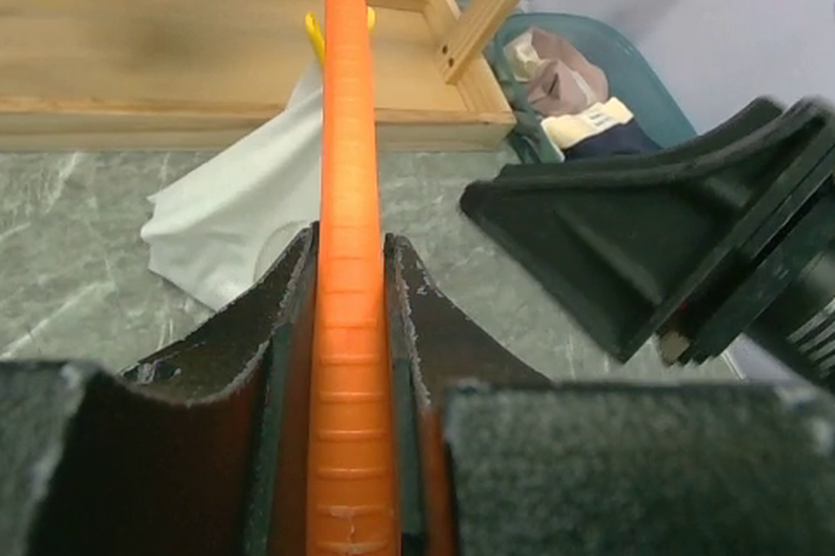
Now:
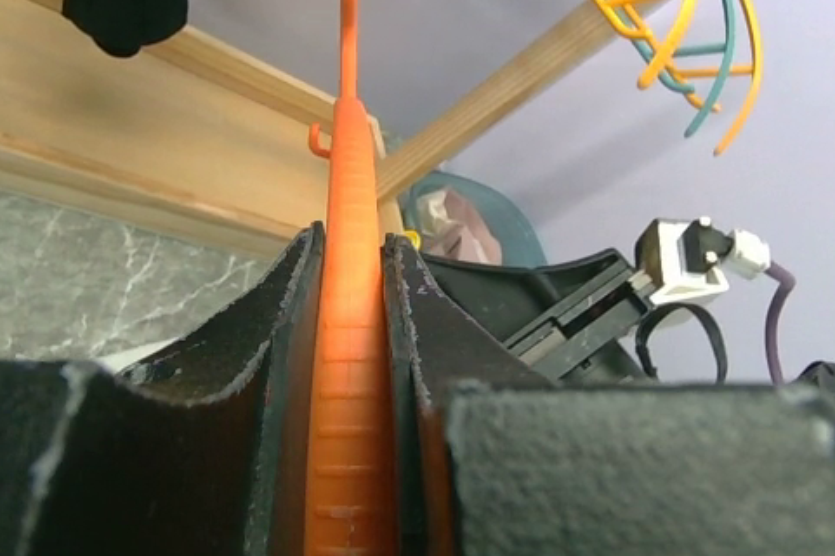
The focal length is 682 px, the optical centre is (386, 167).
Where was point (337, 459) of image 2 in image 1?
moved
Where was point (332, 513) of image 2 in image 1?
moved
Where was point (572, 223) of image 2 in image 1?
[673, 27]
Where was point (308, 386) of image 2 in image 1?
on the gripper
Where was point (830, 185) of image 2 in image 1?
out of view
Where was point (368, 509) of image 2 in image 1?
moved
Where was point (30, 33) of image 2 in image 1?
out of view
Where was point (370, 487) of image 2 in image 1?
moved
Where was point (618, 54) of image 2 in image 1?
out of view
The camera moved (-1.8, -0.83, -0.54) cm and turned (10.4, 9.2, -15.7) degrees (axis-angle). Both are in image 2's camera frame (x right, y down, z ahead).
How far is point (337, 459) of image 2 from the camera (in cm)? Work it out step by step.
Same point in image 1: it moved, so can't triangulate
Depth ≈ 9.5 cm
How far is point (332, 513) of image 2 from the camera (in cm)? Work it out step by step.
Same point in image 1: it moved, so can't triangulate
Depth ≈ 9.1 cm
